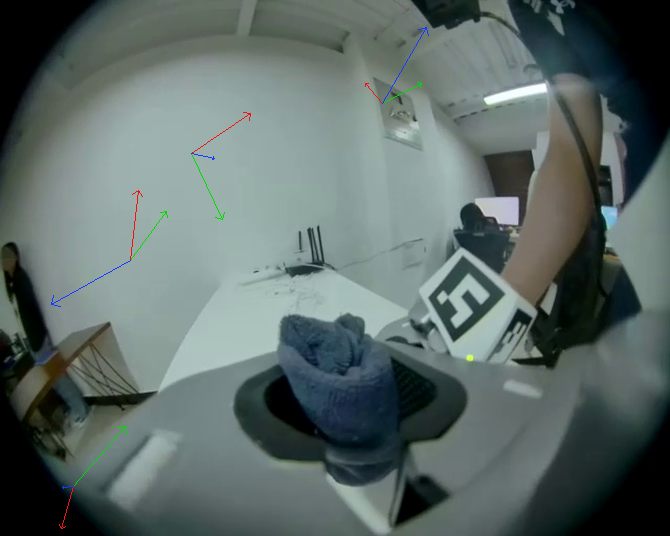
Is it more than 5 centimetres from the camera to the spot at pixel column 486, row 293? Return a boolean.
True
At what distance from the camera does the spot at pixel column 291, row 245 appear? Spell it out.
Ninety-five centimetres.
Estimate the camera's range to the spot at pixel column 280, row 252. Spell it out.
Ninety-two centimetres.
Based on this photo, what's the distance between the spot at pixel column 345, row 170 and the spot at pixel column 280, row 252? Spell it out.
Seventy-two centimetres.
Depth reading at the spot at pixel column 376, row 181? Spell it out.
Ninety-nine centimetres.
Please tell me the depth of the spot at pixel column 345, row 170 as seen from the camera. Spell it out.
One hundred centimetres.
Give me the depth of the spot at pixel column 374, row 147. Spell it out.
Ninety-two centimetres.
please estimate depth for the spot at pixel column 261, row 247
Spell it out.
Eighty-six centimetres.
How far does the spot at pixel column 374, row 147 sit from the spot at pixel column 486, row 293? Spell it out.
One hundred nineteen centimetres.
